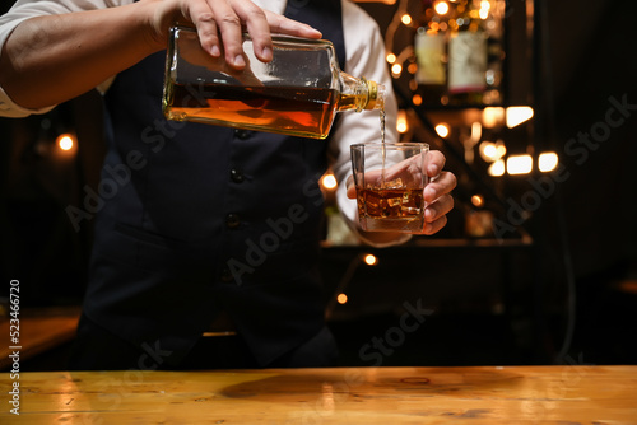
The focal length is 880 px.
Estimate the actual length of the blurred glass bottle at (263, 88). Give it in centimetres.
I'd guess 24.5 centimeters.
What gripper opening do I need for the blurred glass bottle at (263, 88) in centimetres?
I'd put it at 10.5 centimeters.
